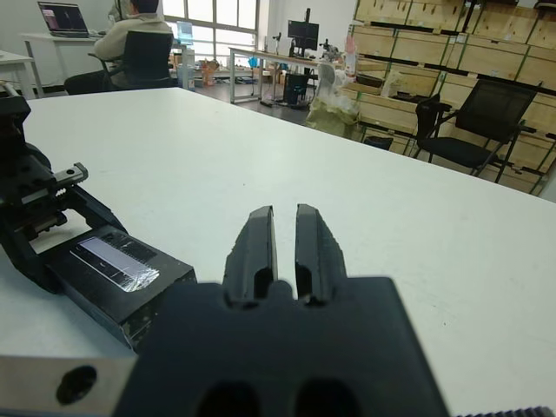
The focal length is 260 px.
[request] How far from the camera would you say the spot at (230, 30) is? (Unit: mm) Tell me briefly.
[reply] The spot at (230, 30) lies at roughly 4710 mm from the camera.
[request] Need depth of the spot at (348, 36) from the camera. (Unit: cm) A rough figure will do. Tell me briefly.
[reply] In this image, the depth of the spot at (348, 36) is roughly 292 cm.
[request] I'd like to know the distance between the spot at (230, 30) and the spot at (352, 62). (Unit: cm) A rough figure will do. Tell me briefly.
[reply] The distance from the spot at (230, 30) to the spot at (352, 62) is 307 cm.
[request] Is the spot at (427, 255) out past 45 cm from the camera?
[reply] No.
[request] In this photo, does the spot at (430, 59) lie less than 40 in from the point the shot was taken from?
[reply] No.
